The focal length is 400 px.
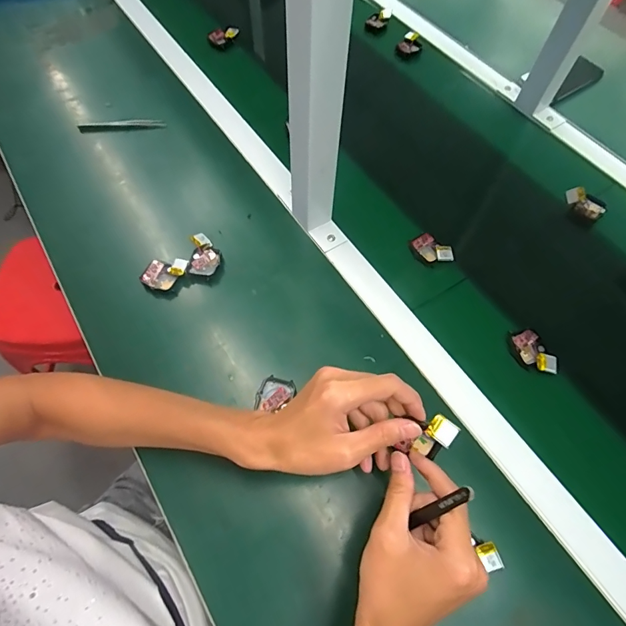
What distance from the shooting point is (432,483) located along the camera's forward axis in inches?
12.32

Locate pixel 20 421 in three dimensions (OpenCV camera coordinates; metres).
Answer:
(-0.251, 0.093, 0.341)

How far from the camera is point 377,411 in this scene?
343 mm

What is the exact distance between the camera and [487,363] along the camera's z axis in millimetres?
461

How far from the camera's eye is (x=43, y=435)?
0.368 metres

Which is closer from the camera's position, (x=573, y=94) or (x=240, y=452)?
(x=240, y=452)

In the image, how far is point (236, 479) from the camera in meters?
0.390

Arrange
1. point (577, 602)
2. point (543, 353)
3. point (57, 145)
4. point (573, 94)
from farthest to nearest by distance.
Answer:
point (573, 94) → point (57, 145) → point (543, 353) → point (577, 602)

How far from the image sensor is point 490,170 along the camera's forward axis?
2.407 feet

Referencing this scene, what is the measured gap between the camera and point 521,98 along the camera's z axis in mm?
653

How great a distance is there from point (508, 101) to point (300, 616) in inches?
30.34

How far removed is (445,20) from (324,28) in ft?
2.911

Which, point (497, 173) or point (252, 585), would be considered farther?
point (497, 173)

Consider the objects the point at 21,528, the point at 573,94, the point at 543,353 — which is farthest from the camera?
the point at 573,94

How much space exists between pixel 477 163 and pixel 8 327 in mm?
952

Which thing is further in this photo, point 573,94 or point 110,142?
point 573,94

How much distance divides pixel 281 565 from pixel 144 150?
1.891 feet

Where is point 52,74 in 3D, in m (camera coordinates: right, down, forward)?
(-0.435, -0.399, 0.663)

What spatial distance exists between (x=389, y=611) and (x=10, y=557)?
259mm

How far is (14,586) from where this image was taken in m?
0.267

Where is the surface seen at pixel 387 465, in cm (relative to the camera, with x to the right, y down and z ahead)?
(6.5, 13.5, 34.9)

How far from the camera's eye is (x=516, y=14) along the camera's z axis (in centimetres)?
93.2

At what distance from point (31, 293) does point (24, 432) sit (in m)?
0.557
